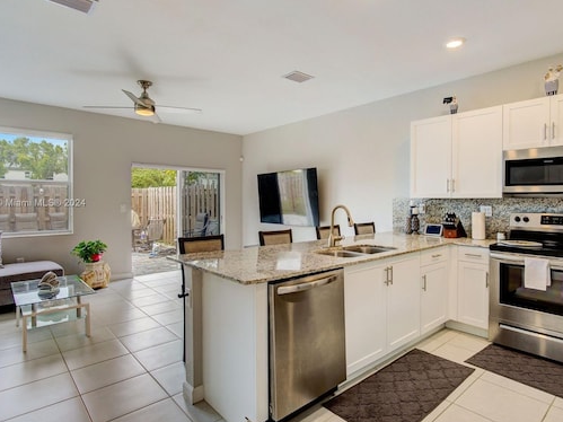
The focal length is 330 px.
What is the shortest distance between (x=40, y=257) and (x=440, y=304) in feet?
18.0

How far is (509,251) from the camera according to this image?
2822 mm

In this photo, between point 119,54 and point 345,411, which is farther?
point 119,54

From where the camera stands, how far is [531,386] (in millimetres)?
2311

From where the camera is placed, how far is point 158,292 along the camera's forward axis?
4.99m

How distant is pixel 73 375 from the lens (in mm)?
2714

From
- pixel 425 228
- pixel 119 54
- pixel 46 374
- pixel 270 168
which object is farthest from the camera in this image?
pixel 270 168

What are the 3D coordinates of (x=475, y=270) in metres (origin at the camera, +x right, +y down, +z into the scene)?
(1.89, 0.57, 3.11)

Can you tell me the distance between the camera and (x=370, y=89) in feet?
13.6

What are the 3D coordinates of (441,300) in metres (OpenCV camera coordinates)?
(1.61, 0.89, 3.24)

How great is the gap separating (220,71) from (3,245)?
396 centimetres

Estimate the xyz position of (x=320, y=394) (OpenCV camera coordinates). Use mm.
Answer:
(257, 1157, 2111)

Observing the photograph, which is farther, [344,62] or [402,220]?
[402,220]

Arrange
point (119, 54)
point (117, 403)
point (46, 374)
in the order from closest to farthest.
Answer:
point (117, 403) → point (46, 374) → point (119, 54)

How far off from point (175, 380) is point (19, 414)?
36.4 inches

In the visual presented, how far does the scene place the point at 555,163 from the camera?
9.12 feet

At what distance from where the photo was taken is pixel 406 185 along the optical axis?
13.9ft

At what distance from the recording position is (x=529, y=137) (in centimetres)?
291

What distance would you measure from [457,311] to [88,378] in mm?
3305

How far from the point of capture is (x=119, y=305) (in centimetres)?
444

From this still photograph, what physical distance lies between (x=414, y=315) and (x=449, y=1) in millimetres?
2502

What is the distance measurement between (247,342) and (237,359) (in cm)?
17
